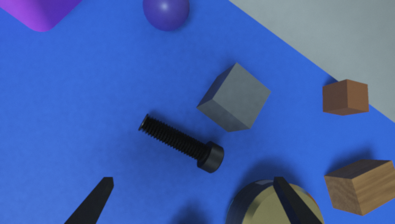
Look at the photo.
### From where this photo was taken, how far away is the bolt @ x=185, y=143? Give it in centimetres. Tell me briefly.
Depth: 18.3 cm.

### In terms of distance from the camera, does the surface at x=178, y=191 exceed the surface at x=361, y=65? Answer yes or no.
No.

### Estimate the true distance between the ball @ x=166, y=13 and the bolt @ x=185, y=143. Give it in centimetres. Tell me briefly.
My estimate is 10.4 cm.

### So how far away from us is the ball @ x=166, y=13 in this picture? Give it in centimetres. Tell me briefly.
About 17.9 cm from the camera.

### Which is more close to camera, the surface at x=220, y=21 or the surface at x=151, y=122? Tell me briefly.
It looks like the surface at x=151, y=122 is nearer.

